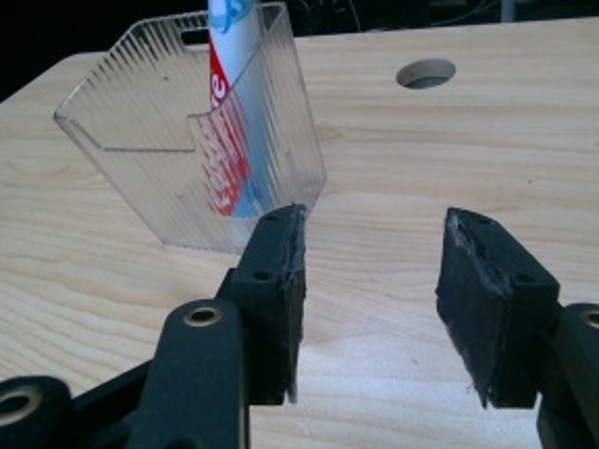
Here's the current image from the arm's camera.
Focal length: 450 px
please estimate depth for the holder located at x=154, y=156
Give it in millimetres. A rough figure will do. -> Looks like 237 mm.
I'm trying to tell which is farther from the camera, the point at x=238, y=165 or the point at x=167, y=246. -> The point at x=167, y=246 is the farther one.
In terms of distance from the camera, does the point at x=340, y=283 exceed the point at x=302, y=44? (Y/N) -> N
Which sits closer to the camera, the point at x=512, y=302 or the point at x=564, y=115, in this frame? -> The point at x=512, y=302 is nearer.
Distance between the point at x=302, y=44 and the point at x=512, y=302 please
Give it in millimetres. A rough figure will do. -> Straight line: 462 mm.
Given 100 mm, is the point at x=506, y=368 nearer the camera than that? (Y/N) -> Y
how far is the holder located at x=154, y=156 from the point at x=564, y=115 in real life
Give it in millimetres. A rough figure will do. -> About 258 mm apart.
